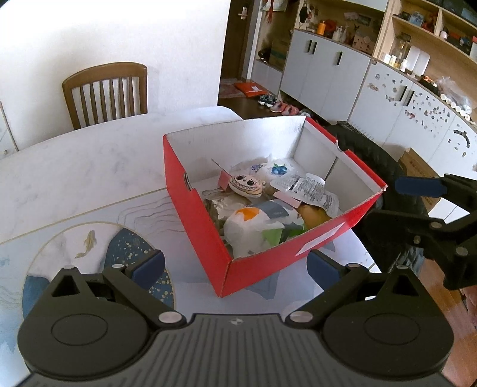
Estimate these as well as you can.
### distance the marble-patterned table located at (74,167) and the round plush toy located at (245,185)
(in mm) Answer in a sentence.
A string stretched from the marble-patterned table located at (74,167) to the round plush toy located at (245,185) would measure 356 mm.

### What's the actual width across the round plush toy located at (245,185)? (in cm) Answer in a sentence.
The physical width of the round plush toy located at (245,185) comes out to 3.4 cm.

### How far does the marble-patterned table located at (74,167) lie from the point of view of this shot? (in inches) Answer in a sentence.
The marble-patterned table located at (74,167) has a depth from the camera of 14.6 in.

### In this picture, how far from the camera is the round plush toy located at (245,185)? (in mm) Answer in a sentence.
The camera sees the round plush toy located at (245,185) at a depth of 310 mm.

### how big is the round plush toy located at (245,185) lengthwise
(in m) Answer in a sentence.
The longest measurement of the round plush toy located at (245,185) is around 0.053 m.

